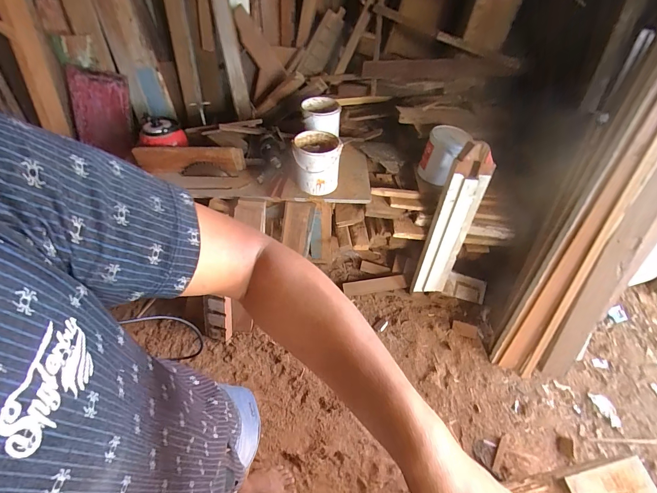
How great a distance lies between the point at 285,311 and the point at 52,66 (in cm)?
196.4

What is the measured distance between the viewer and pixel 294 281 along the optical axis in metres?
0.288

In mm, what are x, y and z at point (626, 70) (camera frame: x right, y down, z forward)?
(957, -566, 1017)

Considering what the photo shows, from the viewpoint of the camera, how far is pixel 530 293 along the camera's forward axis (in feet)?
4.311

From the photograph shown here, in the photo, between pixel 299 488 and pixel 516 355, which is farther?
pixel 516 355

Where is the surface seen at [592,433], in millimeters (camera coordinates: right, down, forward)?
(1108, 784, 1327)

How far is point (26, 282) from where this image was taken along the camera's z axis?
16.8 centimetres

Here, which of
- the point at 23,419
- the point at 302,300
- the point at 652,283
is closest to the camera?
the point at 23,419

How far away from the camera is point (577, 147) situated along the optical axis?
3.910ft

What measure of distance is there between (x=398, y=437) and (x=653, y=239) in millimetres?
1651

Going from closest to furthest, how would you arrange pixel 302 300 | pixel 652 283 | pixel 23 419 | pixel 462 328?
pixel 23 419 → pixel 302 300 → pixel 462 328 → pixel 652 283

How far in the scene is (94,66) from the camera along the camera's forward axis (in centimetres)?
150.4

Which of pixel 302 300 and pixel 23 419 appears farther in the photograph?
pixel 302 300

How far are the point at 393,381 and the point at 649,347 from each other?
206.7 centimetres

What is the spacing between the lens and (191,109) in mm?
1506

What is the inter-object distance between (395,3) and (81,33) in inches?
57.46

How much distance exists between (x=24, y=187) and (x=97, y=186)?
38 mm

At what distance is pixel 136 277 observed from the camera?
0.748ft

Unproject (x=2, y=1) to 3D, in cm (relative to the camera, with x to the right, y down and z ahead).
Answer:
(-131.2, -98.6, 127.3)

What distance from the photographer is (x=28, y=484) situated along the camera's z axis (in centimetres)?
15.8

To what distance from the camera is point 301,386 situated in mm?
1336

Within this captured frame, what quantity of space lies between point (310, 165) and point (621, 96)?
1.048m

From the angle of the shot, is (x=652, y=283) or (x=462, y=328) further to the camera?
(x=652, y=283)
